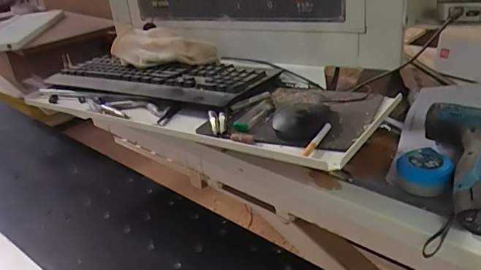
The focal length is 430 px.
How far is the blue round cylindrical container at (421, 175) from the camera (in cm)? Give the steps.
Edges: (396, 168), (454, 168)
Real size ~ 7.5 cm
Size in the image = 454 - 396 = 58 px
Depth = focal length * real size / size in the image = 430 * 7.5 / 58 = 55.6 cm
